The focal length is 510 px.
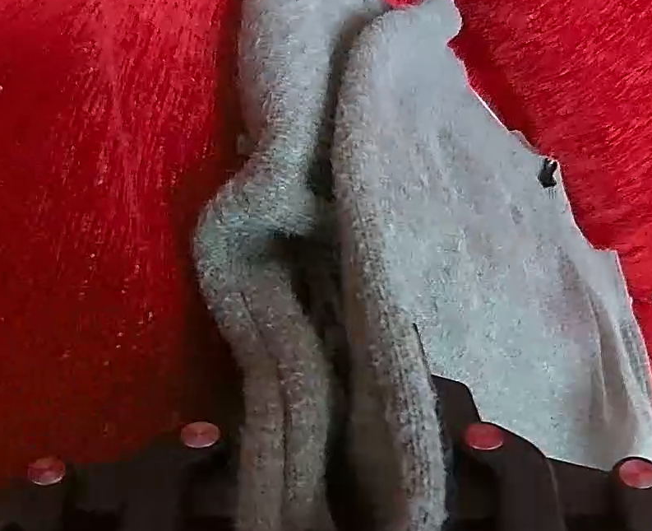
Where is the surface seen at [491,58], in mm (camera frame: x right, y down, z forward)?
(112, -138, 310)

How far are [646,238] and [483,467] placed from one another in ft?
1.506

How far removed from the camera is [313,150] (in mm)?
112

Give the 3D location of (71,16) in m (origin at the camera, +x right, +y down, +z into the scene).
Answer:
(-0.068, -0.063, 0.109)

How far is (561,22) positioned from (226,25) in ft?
0.725

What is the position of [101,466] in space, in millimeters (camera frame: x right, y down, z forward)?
(-39, 36, 77)

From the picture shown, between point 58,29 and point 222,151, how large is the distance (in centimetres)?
5.6

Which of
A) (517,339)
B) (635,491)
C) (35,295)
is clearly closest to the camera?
(635,491)

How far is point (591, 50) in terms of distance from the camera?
27.6 cm

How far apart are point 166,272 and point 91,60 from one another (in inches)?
2.25

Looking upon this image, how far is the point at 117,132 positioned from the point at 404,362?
0.270ft

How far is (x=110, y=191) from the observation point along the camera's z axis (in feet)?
0.342

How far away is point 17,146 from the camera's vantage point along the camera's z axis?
92mm

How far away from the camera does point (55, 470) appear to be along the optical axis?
0.073 m

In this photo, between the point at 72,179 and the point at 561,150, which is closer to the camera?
the point at 72,179

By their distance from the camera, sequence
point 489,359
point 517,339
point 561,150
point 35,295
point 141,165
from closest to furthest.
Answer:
point 35,295 < point 141,165 < point 489,359 < point 517,339 < point 561,150

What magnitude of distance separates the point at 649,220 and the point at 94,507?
1.583 feet

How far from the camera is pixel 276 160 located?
104 mm

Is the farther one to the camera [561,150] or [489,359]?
[561,150]

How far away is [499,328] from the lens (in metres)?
0.182

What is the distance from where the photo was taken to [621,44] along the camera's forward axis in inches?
10.62

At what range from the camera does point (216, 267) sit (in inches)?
4.06

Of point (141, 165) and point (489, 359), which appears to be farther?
point (489, 359)
